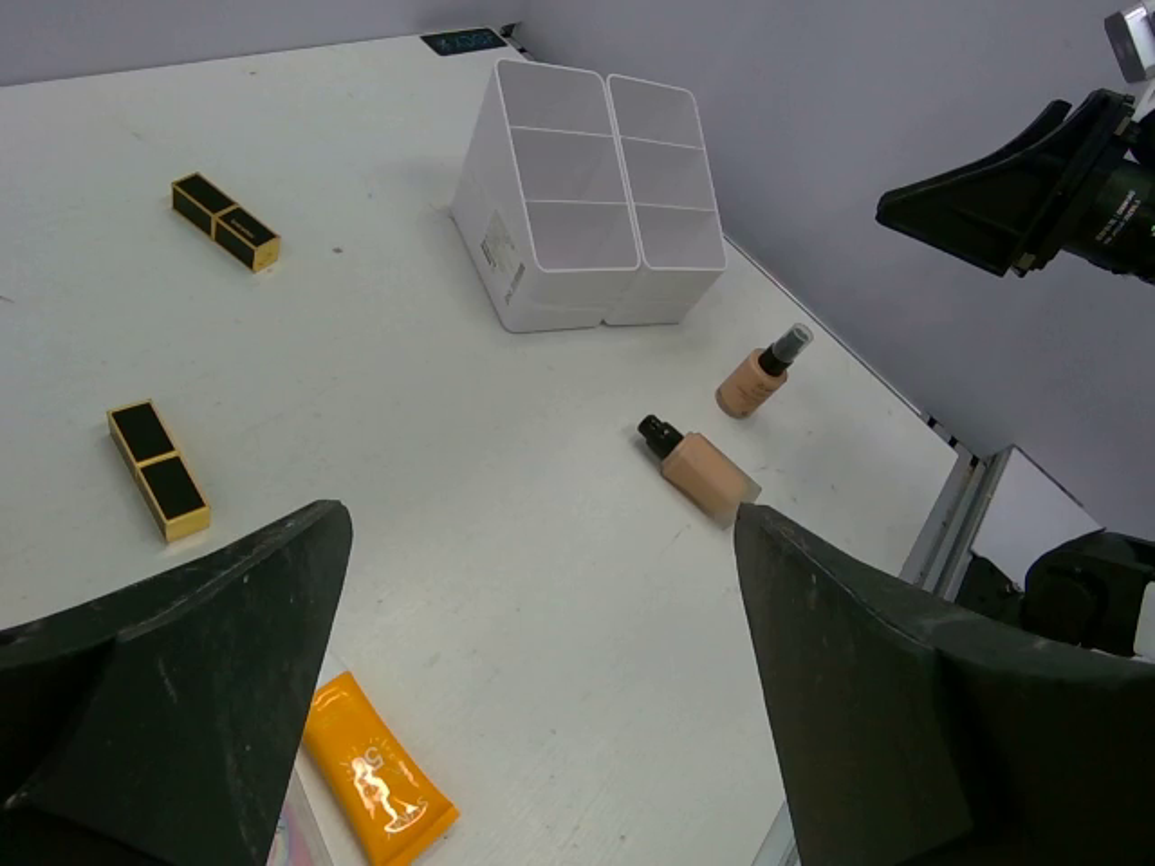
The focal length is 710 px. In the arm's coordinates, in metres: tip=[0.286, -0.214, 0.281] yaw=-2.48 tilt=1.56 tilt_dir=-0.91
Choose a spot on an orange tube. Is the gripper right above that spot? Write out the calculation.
Orange tube: pixel (394, 807)
Where the gripper would land: (348, 778)
Gap right in the image ~ 0.023 m
Gap up in the image ~ -0.009 m
Image right, in the arm's axes = (cos(yaw), sin(yaw)) = (cos(-2.48), sin(-2.48)) = (-0.789, -0.614)
Image up, in the arm's axes = (-sin(yaw), cos(yaw)) = (0.614, -0.789)
Move = gap right * image right + gap up * image up = 0.023 * (-0.789, -0.614) + (-0.009) * (0.614, -0.789) = (-0.024, -0.007) m
Target = tip + move = (0.286, -0.214) + (-0.024, -0.007) = (0.262, -0.221) m
Length of the move = sqrt((-0.024)**2 + (-0.007)**2) = 0.025 m
Lined up (within 0.02 m)? 0.025 >= 0.02, so no
